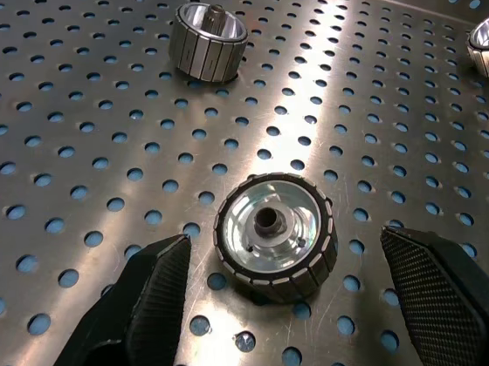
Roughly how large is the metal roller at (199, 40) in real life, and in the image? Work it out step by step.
Physical span ≈ 3.5 cm
Edge pixels: (172, 35), (244, 49)
Span in pixels = sqrt((244 - 172)^2 + (49 - 35)^2) = 73 px
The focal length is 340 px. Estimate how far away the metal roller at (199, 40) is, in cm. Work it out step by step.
Depth = focal length * physical span / span in pixels = 340 * 3.5 / 73 = 16.3 cm
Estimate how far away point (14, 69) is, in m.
0.158
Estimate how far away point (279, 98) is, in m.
0.169
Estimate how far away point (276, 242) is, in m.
0.100
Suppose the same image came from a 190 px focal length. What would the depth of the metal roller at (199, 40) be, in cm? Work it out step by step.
Depth = focal length * physical span / span in pixels = 190 * 3.5 / 73 = 9.1 cm
